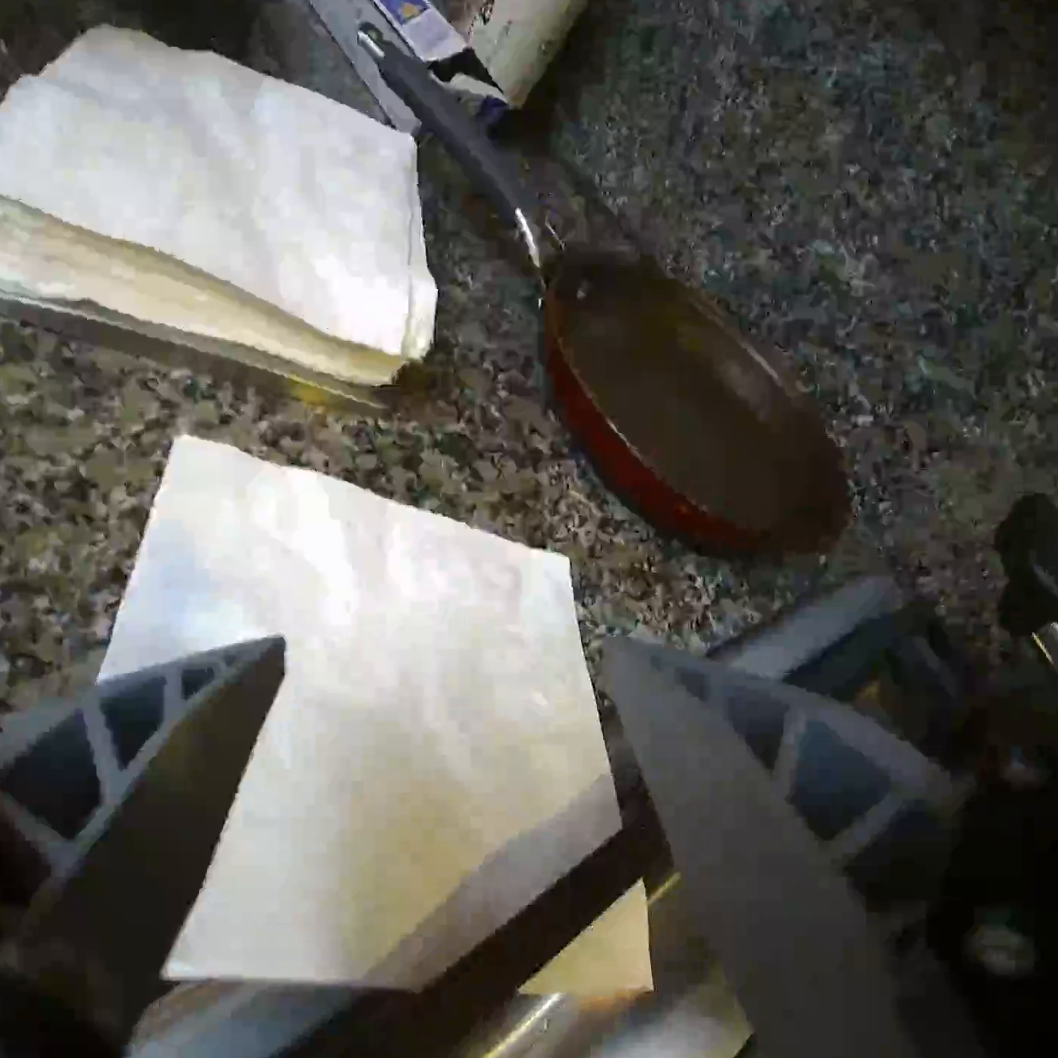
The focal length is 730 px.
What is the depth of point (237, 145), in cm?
30.4
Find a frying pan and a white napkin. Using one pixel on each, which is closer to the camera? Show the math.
Frying pan: pixel (688, 423), depth ≈ 41.5 cm
White napkin: pixel (428, 774), depth ≈ 21.5 cm
Depths: 21.5 < 41.5
Closer to the camera: white napkin
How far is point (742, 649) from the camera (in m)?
0.320
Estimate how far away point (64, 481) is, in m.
0.224
